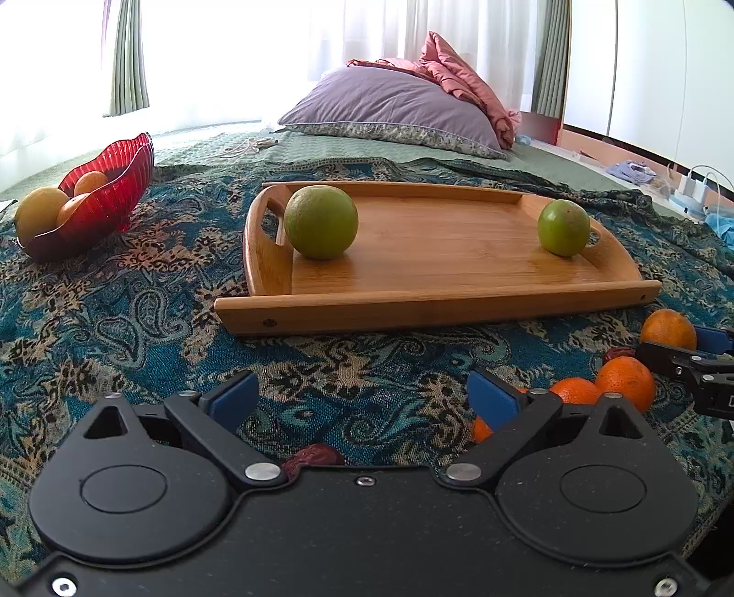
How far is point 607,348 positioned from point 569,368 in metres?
0.05

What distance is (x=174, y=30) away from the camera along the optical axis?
109.8cm

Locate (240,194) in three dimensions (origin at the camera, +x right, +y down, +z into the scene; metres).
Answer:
(-0.156, -0.120, 0.399)

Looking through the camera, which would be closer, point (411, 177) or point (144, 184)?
point (144, 184)

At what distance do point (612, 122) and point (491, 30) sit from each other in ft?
2.59

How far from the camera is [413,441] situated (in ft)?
0.47

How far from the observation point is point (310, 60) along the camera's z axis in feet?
4.50

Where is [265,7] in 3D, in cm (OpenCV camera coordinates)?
(-47.4, -134.2, 116.4)

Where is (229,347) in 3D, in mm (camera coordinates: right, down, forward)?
(-79, 33, 186)

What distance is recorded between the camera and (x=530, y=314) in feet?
0.73

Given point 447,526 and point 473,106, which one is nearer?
point 447,526

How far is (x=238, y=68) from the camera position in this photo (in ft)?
4.34

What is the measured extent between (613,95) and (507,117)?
70.9 centimetres

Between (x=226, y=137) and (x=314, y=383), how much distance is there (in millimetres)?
1093

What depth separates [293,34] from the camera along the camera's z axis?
1.28 meters

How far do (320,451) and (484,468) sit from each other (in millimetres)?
78

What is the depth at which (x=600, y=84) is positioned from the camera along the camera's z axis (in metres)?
1.10

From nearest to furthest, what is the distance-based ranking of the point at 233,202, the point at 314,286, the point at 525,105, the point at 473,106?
the point at 314,286 → the point at 233,202 → the point at 473,106 → the point at 525,105

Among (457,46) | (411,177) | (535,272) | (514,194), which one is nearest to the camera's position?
(535,272)

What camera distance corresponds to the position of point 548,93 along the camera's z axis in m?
1.46

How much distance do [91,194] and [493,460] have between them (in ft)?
1.22

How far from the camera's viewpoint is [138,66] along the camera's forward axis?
1.08 metres

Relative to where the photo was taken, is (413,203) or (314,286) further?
(413,203)
